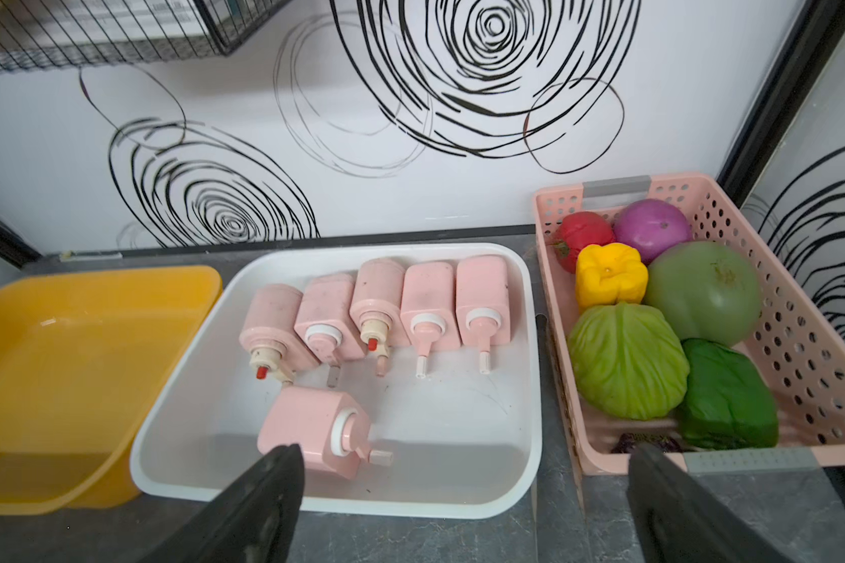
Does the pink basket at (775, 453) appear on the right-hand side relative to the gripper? yes
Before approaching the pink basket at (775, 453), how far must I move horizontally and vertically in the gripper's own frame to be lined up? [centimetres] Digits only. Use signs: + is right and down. (20.3, 11.2)
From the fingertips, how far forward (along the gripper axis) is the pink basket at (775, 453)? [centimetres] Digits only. 8.6
